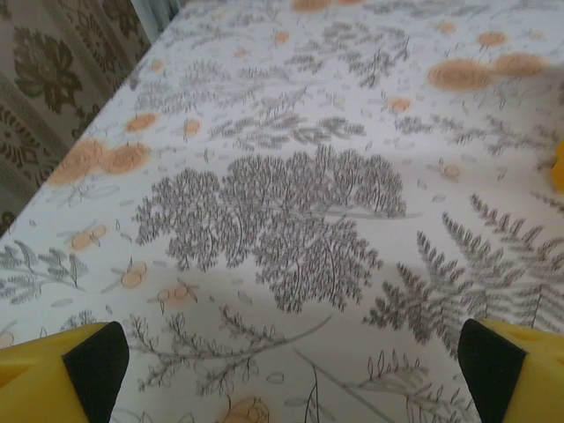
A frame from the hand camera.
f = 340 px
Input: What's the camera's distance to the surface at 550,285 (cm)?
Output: The depth is 14.6 centimeters.
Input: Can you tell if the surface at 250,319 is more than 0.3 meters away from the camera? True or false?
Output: false
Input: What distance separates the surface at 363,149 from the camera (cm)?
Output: Around 21.1 centimeters.
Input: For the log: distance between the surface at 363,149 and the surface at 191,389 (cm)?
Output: About 15.8 centimeters.
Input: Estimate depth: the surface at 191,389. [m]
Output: It's roughly 0.143 meters from the lens.
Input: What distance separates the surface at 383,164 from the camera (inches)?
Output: Roughly 7.9 inches.
